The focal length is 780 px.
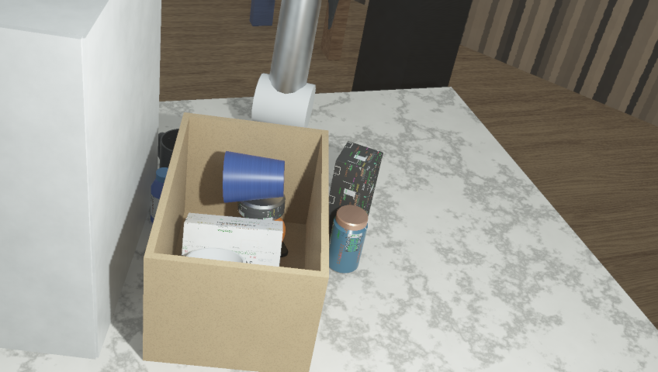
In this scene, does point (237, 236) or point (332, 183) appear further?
point (332, 183)

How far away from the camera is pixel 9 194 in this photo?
1.008 meters

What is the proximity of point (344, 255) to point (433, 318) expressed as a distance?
19.3cm

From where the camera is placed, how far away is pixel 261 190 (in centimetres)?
133.9

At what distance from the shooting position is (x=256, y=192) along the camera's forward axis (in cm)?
134.1

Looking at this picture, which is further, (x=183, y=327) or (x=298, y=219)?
(x=298, y=219)

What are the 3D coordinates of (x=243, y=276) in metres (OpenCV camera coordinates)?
(-0.121, 0.128, 1.103)

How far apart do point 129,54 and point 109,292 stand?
37.2cm

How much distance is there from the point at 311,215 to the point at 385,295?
19.7cm

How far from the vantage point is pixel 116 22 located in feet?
3.330

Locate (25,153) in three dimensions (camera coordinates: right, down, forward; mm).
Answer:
(-378, -41, 968)

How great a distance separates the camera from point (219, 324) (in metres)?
1.163

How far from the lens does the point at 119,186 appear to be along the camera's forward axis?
118.4 cm

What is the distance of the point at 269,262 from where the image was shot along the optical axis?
1320mm

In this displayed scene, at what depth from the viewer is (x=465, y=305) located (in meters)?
1.418

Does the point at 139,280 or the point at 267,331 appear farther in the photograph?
the point at 139,280

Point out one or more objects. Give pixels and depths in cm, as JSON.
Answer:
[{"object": "cup", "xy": [251, 177], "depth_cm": 132.9}, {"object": "jar", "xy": [348, 239], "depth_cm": 137.9}]

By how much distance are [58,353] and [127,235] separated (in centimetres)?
22.1
